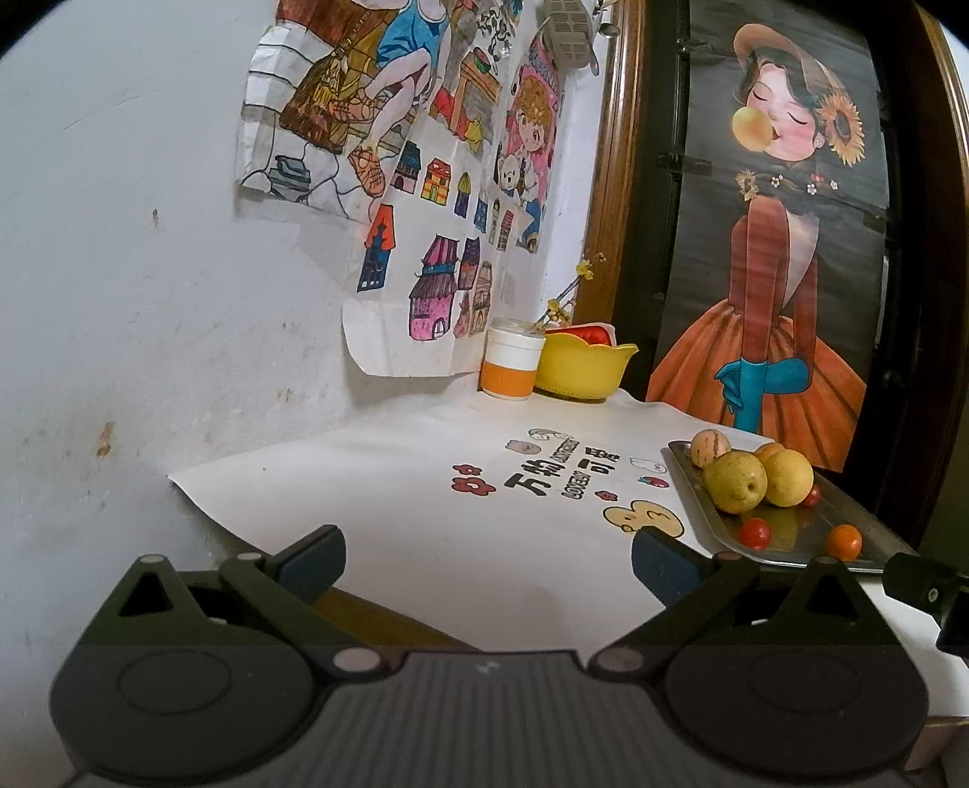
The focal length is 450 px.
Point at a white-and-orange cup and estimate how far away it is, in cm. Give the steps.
Position in the image: (513, 351)
Edges: (484, 354), (538, 364)
Size in the image = sqrt((538 - 484)^2 + (364 - 354)^2) = 55 px
Real size ≈ 7.7 cm
Distance from the camera = focal length * real size / size in the image = 450 * 7.7 / 55 = 63.0 cm
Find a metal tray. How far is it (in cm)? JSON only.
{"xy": [799, 529], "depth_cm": 31.2}
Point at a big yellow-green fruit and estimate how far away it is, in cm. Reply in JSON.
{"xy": [734, 480], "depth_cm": 31.6}
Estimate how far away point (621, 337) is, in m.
1.049
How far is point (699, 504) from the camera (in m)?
0.323
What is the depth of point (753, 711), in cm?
3.9
